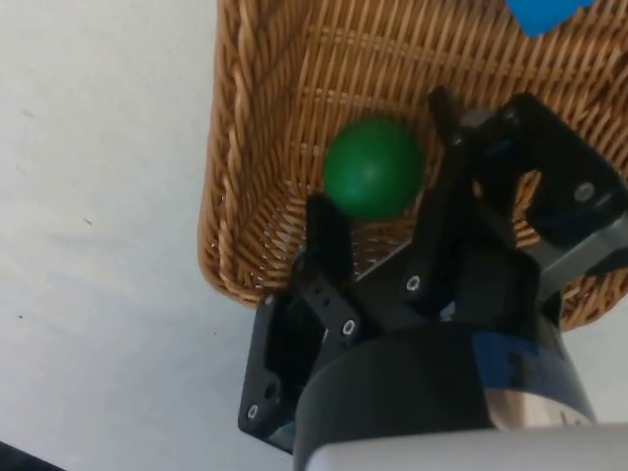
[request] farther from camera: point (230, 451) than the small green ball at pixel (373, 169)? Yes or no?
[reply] Yes.
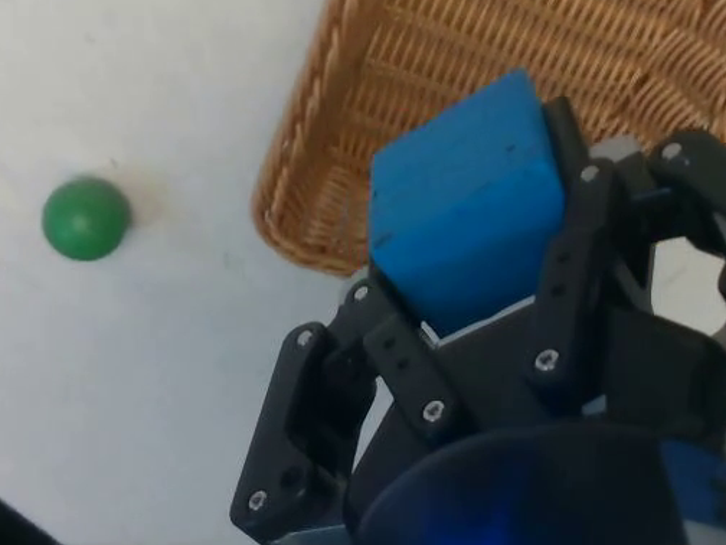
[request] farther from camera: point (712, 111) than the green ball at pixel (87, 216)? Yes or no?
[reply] No.
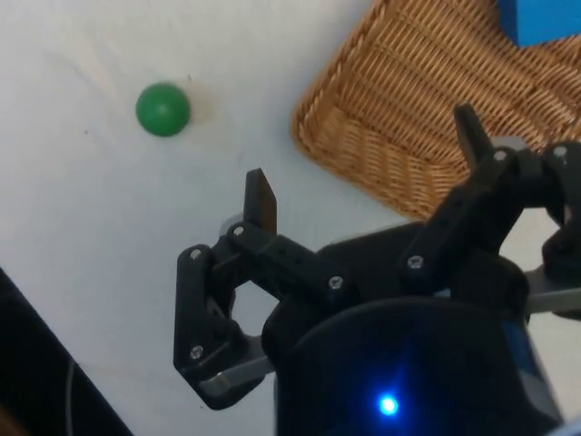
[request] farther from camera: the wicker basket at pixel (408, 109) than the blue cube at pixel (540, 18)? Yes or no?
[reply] Yes.
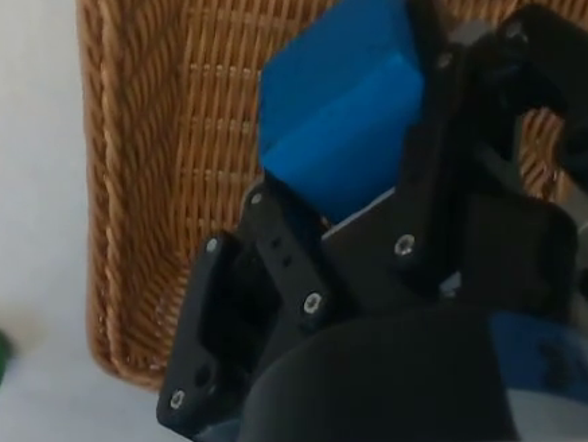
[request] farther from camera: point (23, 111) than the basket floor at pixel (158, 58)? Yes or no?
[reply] Yes.
